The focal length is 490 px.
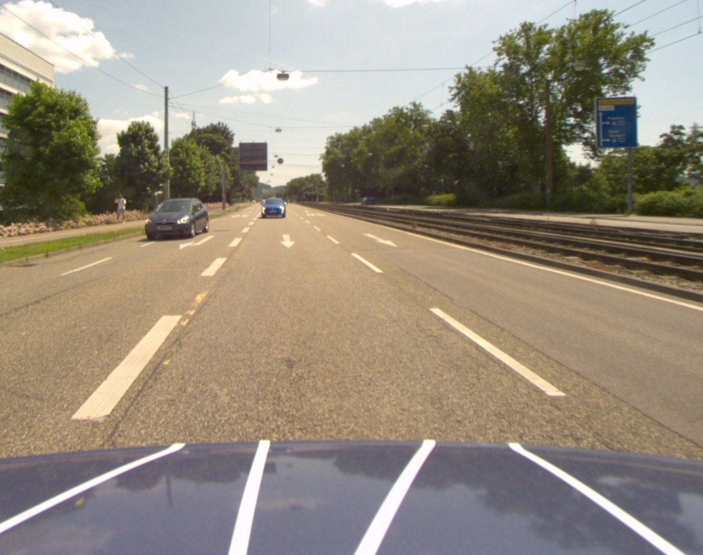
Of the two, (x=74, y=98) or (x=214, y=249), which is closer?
(x=214, y=249)

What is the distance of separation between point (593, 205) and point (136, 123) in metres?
34.7

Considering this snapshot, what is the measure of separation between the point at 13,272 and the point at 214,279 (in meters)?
5.71

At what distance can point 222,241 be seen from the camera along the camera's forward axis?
17338mm

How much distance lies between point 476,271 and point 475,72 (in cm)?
3807

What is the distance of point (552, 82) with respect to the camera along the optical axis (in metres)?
43.8

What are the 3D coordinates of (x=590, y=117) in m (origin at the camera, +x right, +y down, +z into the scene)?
(20.08, -14.14, 44.85)

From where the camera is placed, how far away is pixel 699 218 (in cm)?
3062

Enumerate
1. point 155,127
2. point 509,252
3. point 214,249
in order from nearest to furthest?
point 509,252 → point 214,249 → point 155,127

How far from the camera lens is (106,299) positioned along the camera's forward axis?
25.1ft

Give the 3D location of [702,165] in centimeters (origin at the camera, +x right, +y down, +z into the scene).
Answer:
(2722, -938, 4360)

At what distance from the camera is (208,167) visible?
57.4 metres

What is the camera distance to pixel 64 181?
21.6 m

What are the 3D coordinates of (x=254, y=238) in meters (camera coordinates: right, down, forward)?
(-3.85, -1.50, 18.34)

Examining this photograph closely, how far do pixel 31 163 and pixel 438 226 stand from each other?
795 inches

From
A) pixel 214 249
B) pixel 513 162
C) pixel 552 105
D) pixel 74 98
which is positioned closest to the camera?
pixel 214 249

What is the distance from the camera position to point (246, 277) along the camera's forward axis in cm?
992

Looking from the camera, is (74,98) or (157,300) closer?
(157,300)

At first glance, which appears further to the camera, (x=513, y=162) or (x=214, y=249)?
(x=513, y=162)

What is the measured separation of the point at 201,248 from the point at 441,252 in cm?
730

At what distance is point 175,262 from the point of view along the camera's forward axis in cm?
1199

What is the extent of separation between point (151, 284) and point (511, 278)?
6.87 metres

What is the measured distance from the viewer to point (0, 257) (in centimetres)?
1187
